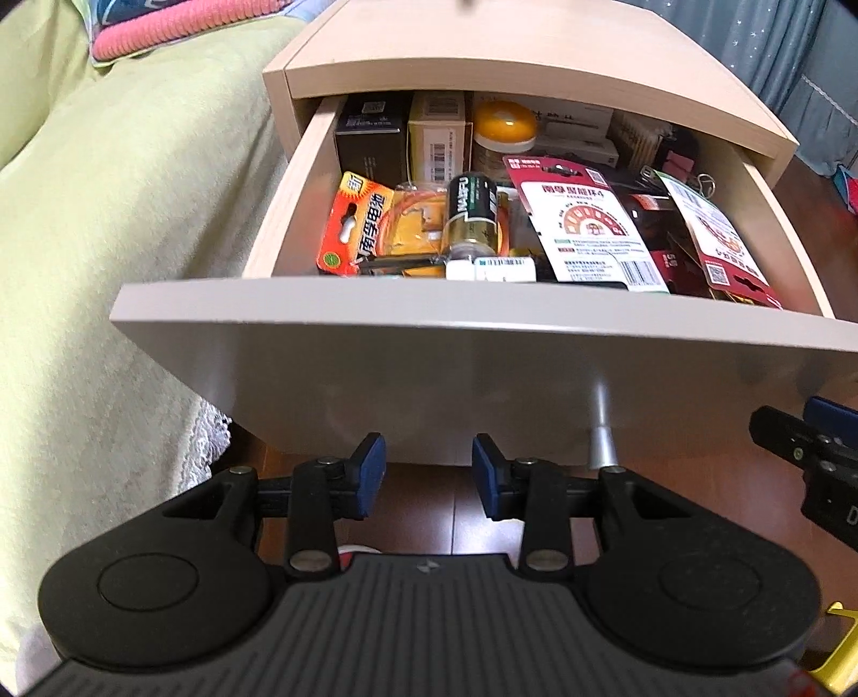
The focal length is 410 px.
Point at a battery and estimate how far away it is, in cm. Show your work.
Position in the image: (472, 194)
Endpoints: (447, 215), (497, 216)
Size in pixels = √((497 − 447)² + (216 − 215)²) = 50 px
Physical size ≈ 2.6 cm
Depth = focal length × physical size ÷ size in pixels = 410 × 2.6 ÷ 50 = 21.3 cm
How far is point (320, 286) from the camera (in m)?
0.101
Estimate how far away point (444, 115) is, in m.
0.228
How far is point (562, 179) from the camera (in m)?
0.214
